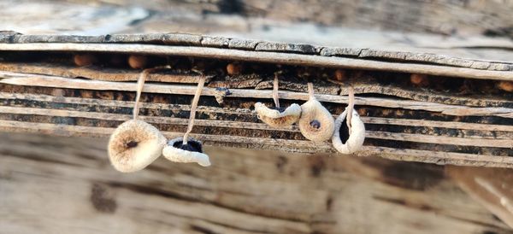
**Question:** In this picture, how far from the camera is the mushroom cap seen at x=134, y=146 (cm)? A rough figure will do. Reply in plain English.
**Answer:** In this image, the depth of the mushroom cap seen at x=134, y=146 is roughly 13 cm.

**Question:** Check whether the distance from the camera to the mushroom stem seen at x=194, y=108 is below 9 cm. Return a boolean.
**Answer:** False

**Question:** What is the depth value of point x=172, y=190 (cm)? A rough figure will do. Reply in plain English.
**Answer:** Seen from the camera, point x=172, y=190 lies at a depth of 17 cm.

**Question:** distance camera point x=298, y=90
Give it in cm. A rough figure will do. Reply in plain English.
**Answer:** Point x=298, y=90 sits 13 cm from the camera.

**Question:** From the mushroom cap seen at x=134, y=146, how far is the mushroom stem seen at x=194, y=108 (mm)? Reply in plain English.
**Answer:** Between the mushroom cap seen at x=134, y=146 and the mushroom stem seen at x=194, y=108, the distance is 11 mm.

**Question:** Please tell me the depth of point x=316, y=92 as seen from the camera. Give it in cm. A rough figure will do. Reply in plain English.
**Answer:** The camera is separated from point x=316, y=92 by 13 cm.

